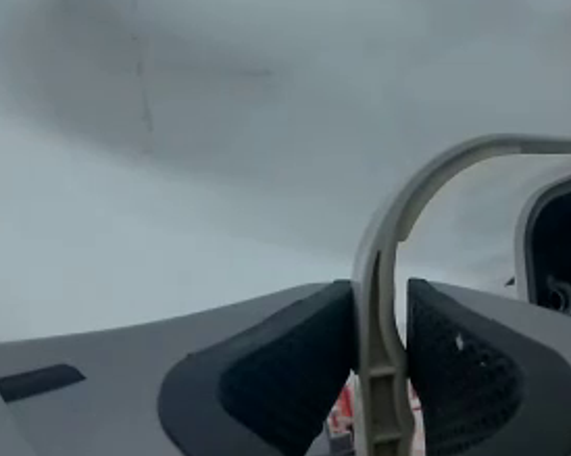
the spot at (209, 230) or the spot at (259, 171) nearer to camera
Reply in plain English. The closer one is the spot at (259, 171).
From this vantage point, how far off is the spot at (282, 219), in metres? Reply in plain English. It's about 0.521 meters away.
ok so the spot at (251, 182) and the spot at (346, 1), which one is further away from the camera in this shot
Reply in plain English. My answer is the spot at (251, 182).
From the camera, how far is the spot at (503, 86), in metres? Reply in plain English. Somewhere near 0.309 meters.
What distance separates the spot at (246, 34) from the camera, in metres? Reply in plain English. Depth: 0.286 meters.
